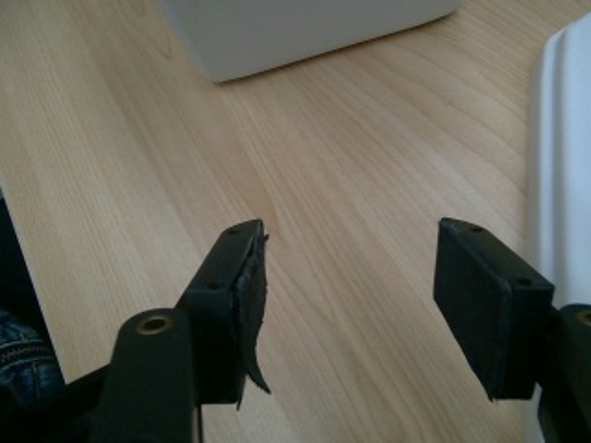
Of the two, pixel (72,133) and pixel (455,176), which is closest to the camera? Pixel (455,176)
Which one is deeper in the image, pixel (165,98) or pixel (379,139)? Pixel (165,98)
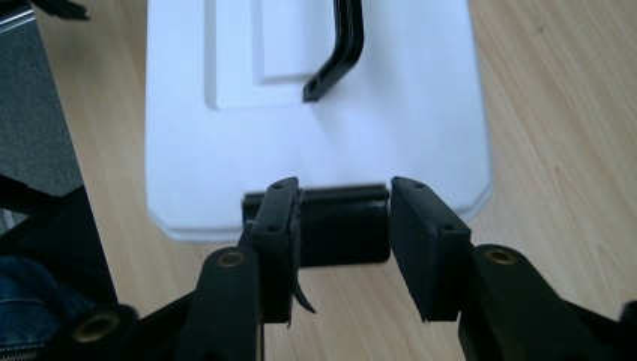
Of the two, pixel (484,146) and pixel (380,235), which is closest to the camera? Pixel (380,235)
Which one is deeper in the image, pixel (224,145) or pixel (568,300)? Pixel (568,300)
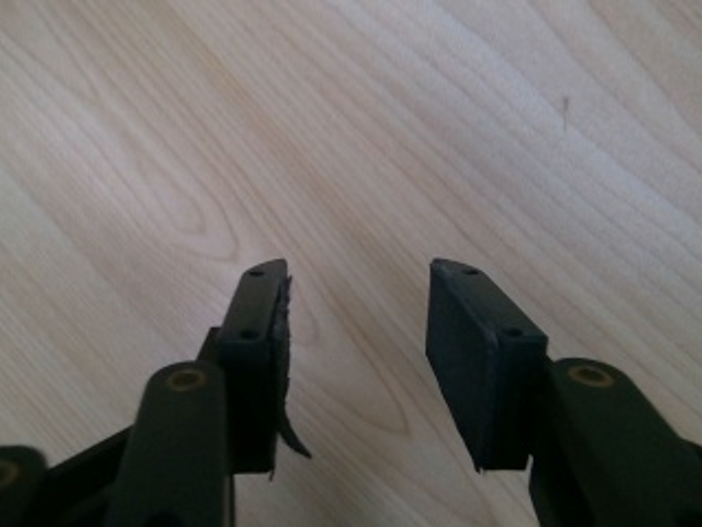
Which one is deeper in the image, pixel (657,462) or pixel (529,66)? Pixel (529,66)
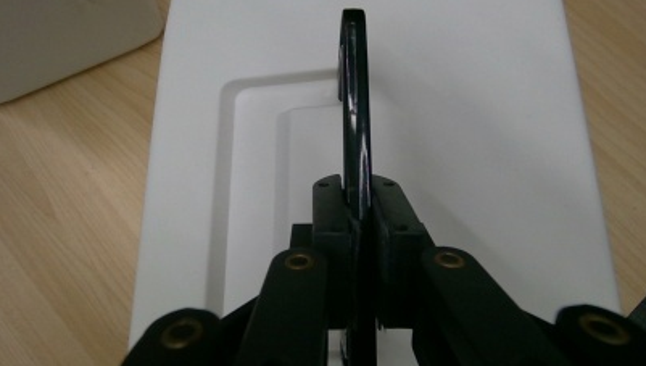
Which one is deeper in the image, pixel (174,78) or pixel (100,218)? Pixel (100,218)
